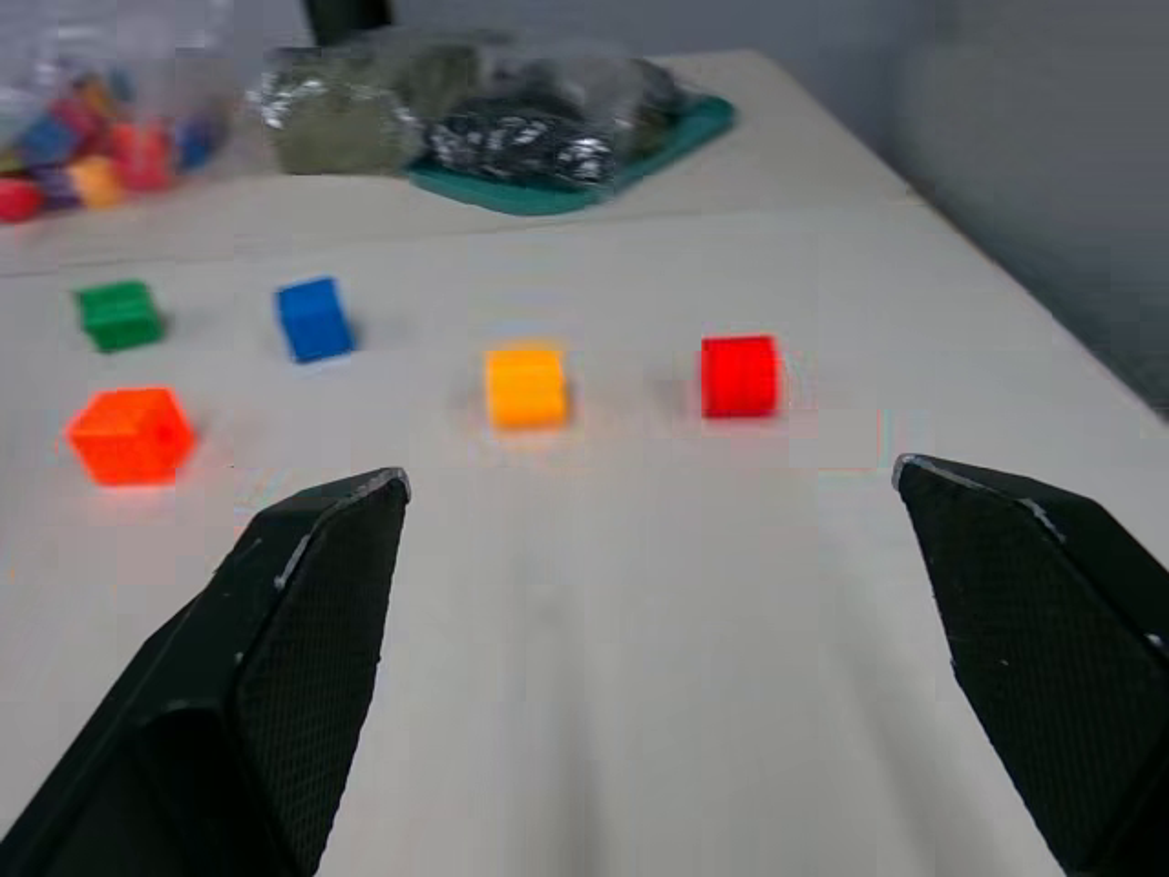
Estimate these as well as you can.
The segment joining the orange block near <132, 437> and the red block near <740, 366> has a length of 9 in.
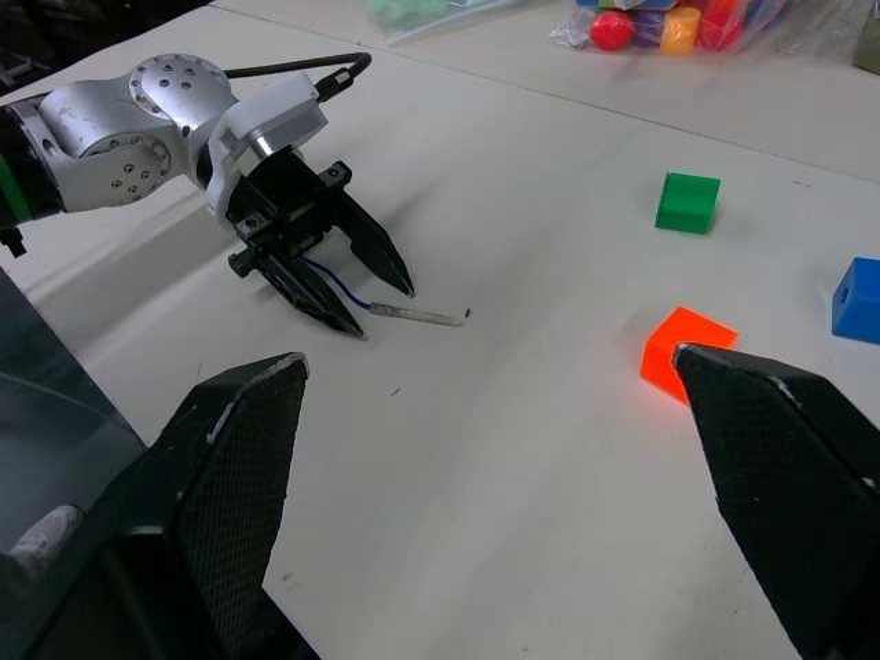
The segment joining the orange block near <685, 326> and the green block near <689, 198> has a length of 4 in.
